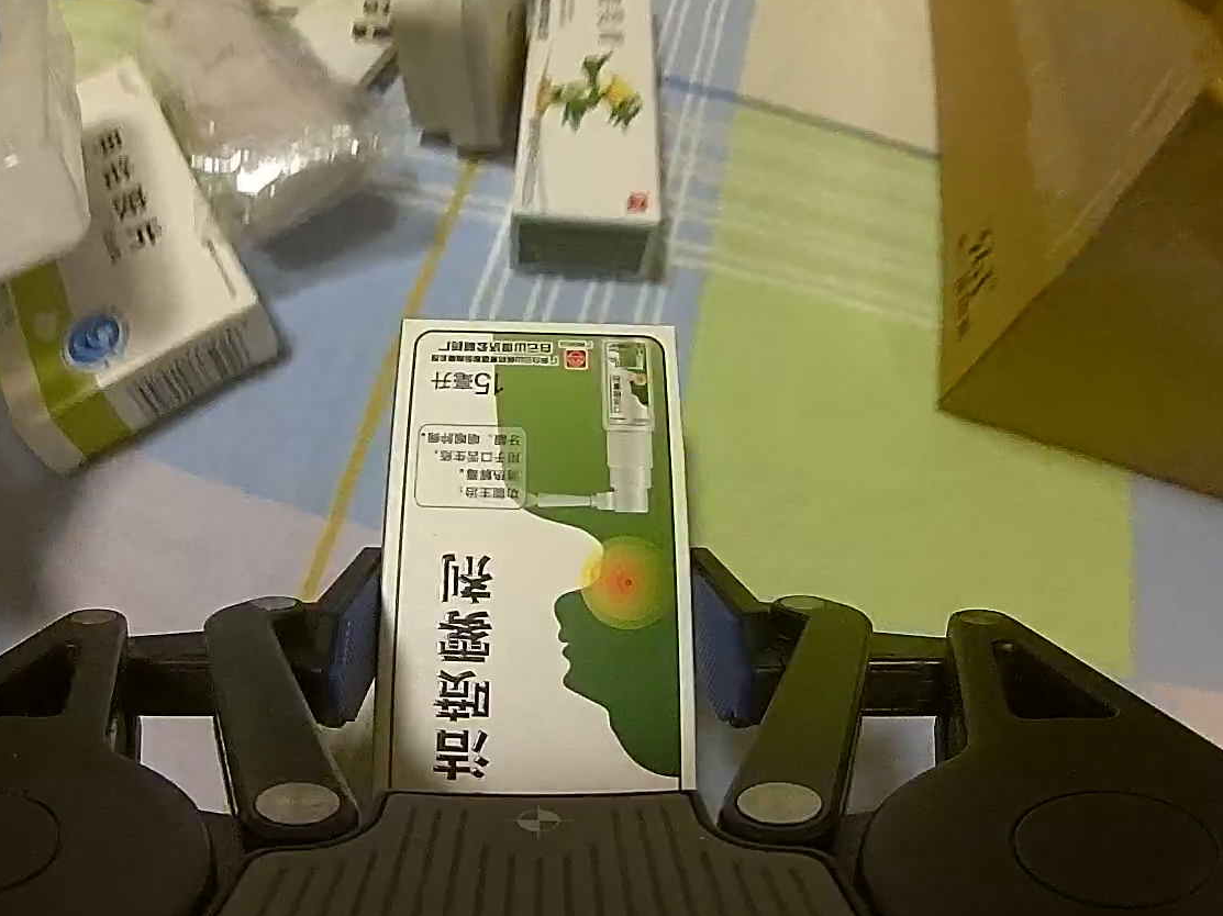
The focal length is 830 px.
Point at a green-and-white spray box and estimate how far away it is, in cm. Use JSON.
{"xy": [536, 583], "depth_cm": 12.8}
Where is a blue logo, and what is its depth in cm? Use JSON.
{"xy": [97, 341], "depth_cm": 18.1}
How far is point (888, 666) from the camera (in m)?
0.08
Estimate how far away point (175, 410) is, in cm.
20.1
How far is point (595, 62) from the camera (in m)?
0.23
